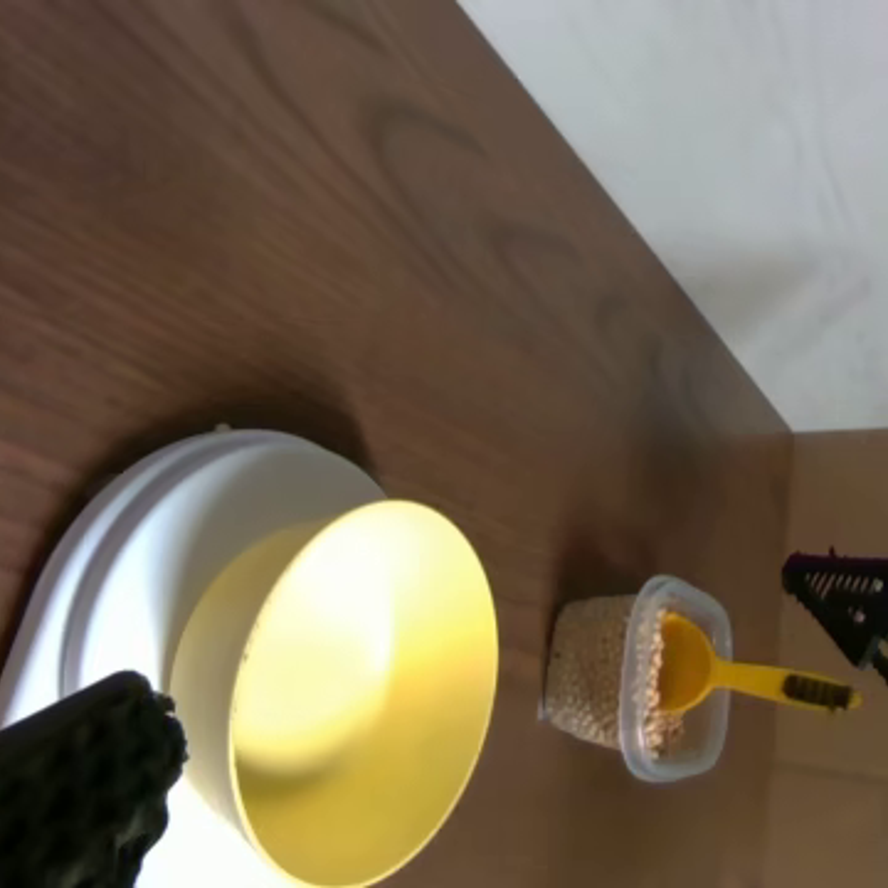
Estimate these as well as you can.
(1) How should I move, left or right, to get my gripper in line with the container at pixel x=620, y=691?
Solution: Right, that's it.
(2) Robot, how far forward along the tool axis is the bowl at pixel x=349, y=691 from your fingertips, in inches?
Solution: Still 6.3 in.
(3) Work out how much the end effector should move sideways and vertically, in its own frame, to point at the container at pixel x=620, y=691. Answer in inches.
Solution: It's 1.3 in to the right and 9.9 in down.
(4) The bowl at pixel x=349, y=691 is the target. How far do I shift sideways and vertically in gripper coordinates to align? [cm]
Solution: Aligning the claw with the bowl at pixel x=349, y=691 in gripper coordinates takes 8.0 cm to the left and 14.4 cm down.
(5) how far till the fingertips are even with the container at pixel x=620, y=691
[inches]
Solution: Estimated 10.8 in.
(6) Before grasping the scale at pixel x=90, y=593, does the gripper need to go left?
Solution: Yes
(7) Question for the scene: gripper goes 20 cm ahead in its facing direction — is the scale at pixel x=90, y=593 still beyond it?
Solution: No
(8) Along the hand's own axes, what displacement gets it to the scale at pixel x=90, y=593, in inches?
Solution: The fingertips will meet the scale at pixel x=90, y=593 after a gripper-frame move of 5.3 in to the left, 2.6 in down and 4.6 in forward.
